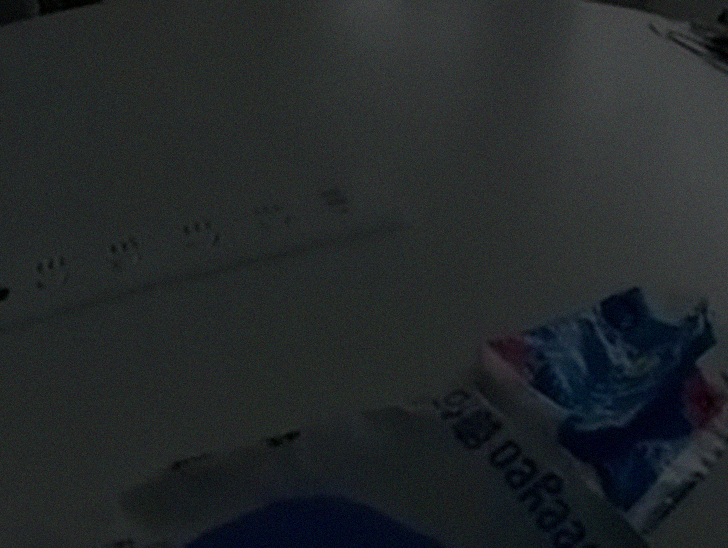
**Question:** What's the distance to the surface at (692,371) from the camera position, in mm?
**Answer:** 244mm

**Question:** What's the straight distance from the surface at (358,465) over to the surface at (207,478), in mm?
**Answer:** 54mm

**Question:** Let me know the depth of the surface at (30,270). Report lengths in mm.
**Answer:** 256mm

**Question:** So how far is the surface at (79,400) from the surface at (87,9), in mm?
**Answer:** 644mm

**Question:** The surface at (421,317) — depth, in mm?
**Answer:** 267mm

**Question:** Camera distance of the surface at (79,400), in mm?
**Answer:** 204mm

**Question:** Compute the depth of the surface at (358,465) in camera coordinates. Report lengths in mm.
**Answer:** 188mm

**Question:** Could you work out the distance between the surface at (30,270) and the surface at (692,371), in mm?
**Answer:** 350mm

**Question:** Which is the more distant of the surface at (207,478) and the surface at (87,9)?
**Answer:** The surface at (87,9)

